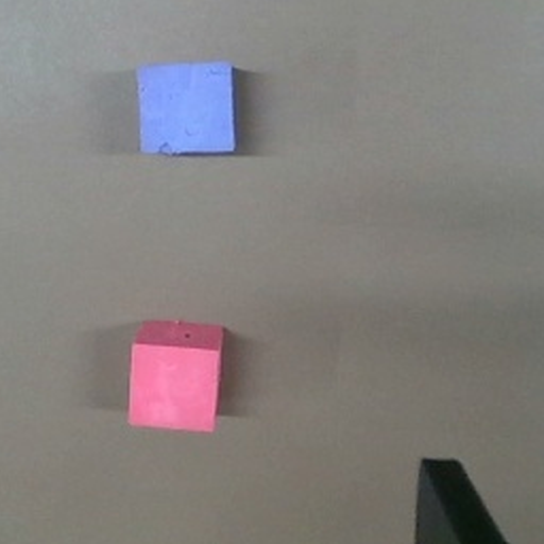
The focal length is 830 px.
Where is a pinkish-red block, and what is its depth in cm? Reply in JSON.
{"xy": [175, 355], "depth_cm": 56.2}
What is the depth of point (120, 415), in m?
0.63
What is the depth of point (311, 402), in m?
0.62
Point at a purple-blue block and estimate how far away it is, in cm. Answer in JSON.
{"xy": [185, 98], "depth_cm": 54.3}
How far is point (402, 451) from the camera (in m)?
0.62
